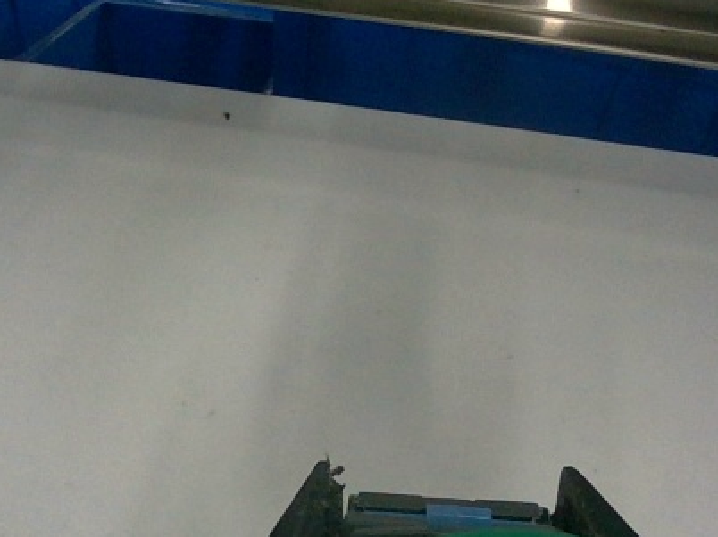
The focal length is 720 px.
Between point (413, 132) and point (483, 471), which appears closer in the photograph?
point (483, 471)

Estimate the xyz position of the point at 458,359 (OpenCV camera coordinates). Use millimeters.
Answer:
(46, 42, 323)

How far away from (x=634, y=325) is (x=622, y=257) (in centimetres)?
4.4

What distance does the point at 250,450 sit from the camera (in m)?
0.291

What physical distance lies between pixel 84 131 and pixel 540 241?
26.9 cm

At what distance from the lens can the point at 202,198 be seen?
391 mm

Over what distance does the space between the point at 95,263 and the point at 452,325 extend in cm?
17.9

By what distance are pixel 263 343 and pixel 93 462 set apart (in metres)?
0.088

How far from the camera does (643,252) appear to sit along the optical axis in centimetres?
37.2

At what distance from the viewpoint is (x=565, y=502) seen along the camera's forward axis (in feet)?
0.315

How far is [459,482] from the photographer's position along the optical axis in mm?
282

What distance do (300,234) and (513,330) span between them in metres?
0.120

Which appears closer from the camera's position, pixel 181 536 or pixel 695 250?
pixel 181 536

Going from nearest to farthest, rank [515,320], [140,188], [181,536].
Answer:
[181,536], [515,320], [140,188]

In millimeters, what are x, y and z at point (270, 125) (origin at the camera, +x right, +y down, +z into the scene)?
(-52, -84, 433)

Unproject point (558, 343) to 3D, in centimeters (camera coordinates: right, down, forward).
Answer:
(9.4, 3.5, 33.0)

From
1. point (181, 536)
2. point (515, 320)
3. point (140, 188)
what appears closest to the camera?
point (181, 536)

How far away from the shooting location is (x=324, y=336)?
331 millimetres

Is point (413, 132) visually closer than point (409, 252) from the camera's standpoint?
No

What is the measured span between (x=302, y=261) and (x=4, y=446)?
0.517 ft

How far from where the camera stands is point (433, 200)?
1.291 ft

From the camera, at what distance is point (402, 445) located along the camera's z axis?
29.3 cm

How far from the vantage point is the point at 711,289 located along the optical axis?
1.167 feet
